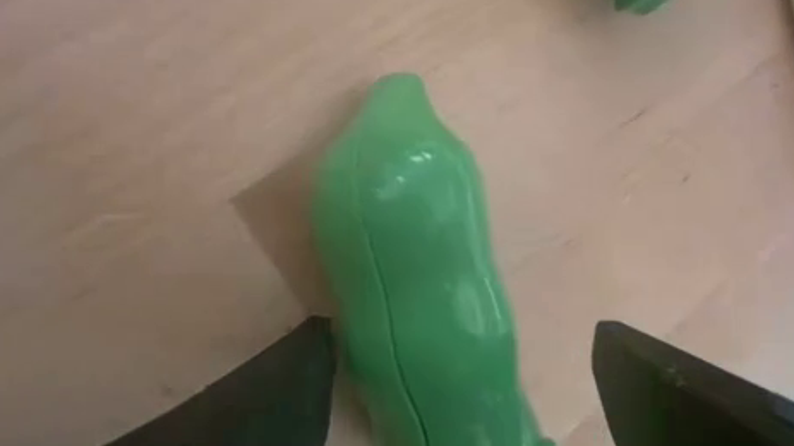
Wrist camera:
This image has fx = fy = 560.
To line up on the green elongated toy vegetable at (398, 199), the camera view shows the gripper should go up.
Seen from the camera, the green elongated toy vegetable at (398, 199) lies at a depth of 8 cm.
Compared with the jaws, the green elongated toy vegetable at (398, 199) is off to the left.
